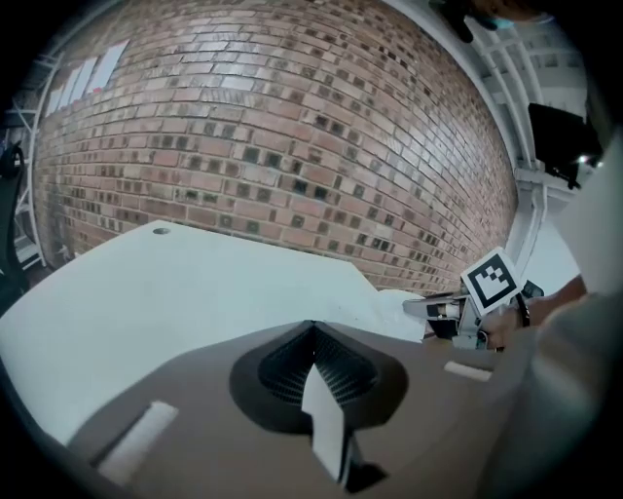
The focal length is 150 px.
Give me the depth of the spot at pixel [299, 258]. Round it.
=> Roughly 49 cm.
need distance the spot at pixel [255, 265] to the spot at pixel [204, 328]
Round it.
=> Looks like 21 cm.
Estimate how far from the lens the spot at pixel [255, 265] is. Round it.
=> Roughly 37 cm.
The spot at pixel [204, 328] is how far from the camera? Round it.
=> That's 16 cm.
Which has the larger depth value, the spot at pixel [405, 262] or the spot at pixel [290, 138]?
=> The spot at pixel [405, 262], it's more distant.
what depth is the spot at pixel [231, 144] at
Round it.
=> I'd say 38 cm.
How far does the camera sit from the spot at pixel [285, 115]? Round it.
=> Depth: 38 cm.
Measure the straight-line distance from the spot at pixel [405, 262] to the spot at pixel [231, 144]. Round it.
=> I get 94 cm.
